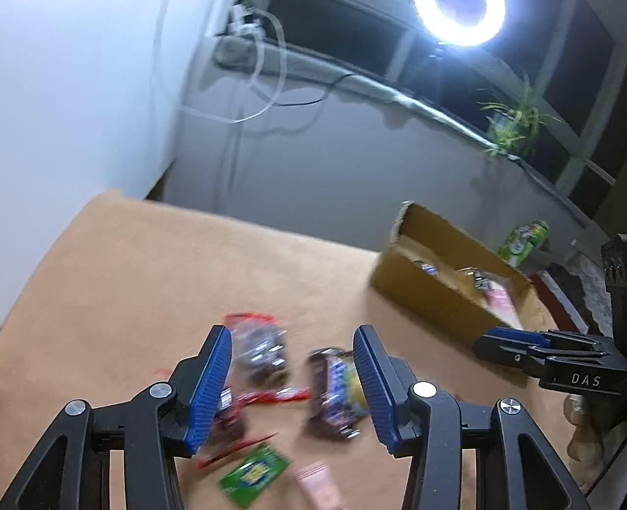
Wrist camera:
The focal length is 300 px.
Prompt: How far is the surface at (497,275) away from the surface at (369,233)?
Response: 50.8 centimeters

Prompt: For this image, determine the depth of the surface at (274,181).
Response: 75.7 centimeters

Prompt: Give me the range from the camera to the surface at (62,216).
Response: 23.3 centimeters

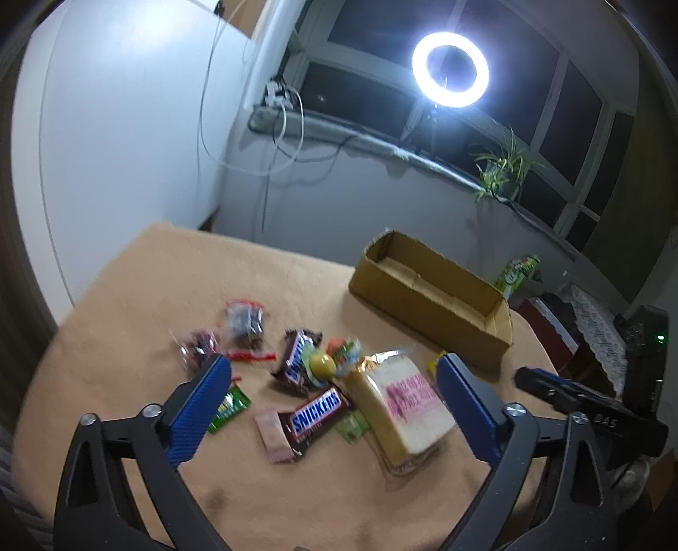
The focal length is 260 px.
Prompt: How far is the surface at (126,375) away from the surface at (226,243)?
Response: 25.8 centimeters

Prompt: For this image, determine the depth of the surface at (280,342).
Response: 27.6 centimeters

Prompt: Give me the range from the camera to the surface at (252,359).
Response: 24.0 centimeters

